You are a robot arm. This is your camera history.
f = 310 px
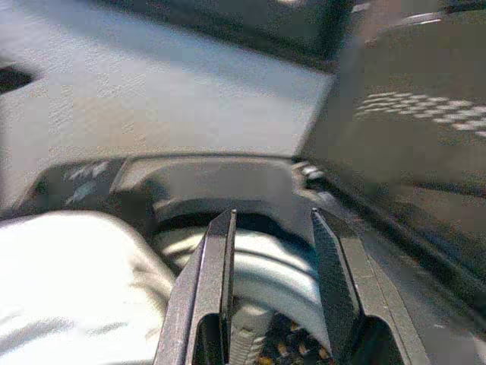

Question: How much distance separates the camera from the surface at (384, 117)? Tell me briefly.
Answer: Roughly 39.4 cm from the viewpoint.

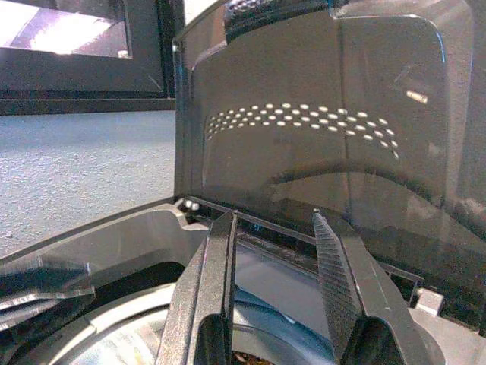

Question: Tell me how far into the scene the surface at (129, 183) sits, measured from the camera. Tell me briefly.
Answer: Roughly 60.7 cm.

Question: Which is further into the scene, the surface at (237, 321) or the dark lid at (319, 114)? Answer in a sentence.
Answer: The surface at (237, 321) is more distant.

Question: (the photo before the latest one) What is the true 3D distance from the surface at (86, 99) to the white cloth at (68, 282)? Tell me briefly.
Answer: ~37.9 cm

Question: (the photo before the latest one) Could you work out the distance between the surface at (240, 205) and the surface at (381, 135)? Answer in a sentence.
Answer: My estimate is 22.1 cm.

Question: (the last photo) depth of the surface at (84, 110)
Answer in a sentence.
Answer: The camera is 51.6 cm from the surface at (84, 110).

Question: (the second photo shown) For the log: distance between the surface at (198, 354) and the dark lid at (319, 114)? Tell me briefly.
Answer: Straight line: 27.4 cm.

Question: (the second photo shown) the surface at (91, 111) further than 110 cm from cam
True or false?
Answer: false

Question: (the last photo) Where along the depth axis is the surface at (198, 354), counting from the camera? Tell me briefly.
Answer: Around 6.3 cm.

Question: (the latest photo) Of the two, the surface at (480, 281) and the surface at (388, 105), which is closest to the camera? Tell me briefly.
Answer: Should be the surface at (480, 281).

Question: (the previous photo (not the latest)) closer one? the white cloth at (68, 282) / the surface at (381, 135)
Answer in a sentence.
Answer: The white cloth at (68, 282) is closest.

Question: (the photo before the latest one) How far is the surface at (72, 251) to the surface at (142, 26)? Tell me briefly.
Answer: About 38.1 cm, straight-line.

